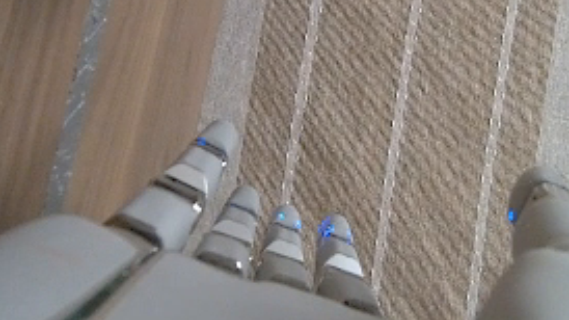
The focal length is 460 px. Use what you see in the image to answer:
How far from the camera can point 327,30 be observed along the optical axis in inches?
18.73

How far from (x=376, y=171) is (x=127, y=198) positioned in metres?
0.249

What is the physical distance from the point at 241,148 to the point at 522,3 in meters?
0.334

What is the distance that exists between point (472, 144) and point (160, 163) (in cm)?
31.0

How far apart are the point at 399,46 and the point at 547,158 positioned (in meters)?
0.192

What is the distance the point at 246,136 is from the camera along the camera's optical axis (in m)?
0.465

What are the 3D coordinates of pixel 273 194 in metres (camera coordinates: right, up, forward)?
(-0.009, -0.032, 0.460)

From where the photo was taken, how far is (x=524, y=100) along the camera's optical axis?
47.3 centimetres

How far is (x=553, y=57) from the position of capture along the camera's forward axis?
1.565ft

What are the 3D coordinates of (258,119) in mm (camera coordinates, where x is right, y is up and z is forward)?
(-24, 37, 466)

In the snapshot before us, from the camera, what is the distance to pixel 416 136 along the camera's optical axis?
1.536 ft

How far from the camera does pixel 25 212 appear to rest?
0.665ft

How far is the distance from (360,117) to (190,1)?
0.651ft

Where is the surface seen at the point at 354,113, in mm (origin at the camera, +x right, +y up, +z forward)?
(73, 44, 469)

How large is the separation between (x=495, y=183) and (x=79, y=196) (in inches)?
15.49

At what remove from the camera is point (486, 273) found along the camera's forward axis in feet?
1.505

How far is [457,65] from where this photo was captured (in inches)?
18.70

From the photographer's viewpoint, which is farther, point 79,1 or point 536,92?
point 536,92

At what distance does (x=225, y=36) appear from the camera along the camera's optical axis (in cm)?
47.2
